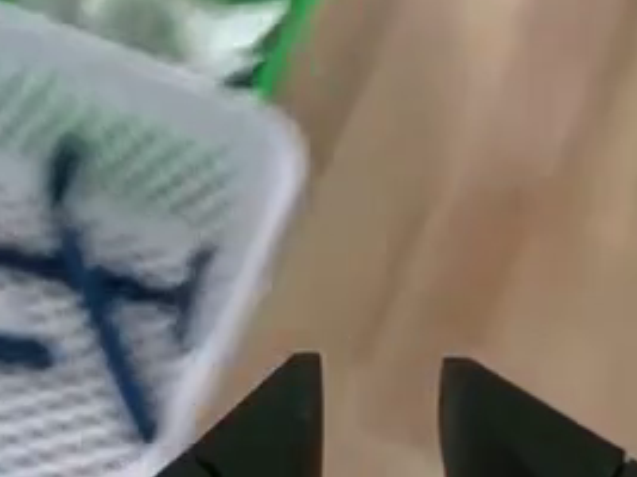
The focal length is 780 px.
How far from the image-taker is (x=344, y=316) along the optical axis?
0.306 meters

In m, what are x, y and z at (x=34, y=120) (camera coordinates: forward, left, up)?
(0.291, 0.107, 0.044)

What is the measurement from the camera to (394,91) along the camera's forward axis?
0.365 m

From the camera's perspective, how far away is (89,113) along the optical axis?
276mm

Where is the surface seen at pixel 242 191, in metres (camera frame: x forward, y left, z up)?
(0.275, 0.027, 0.016)

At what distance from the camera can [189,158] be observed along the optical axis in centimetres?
27.5

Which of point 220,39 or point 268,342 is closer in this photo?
point 268,342

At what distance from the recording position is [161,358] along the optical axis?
28.6cm

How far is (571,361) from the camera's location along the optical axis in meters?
0.308

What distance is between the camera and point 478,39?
387mm

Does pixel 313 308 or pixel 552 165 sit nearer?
pixel 313 308

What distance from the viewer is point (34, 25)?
250mm

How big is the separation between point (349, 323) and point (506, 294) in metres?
0.068

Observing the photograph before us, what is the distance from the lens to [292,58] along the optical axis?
0.367m

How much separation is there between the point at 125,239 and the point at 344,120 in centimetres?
11.3

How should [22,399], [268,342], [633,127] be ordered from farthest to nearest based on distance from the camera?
[633,127], [268,342], [22,399]

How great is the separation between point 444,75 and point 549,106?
0.171ft

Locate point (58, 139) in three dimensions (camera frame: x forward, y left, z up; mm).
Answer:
(296, 99, 38)

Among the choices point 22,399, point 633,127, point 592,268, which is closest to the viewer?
point 22,399

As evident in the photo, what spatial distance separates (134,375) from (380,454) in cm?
9.5

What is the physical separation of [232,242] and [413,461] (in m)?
0.108

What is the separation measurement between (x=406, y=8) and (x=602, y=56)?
0.332ft
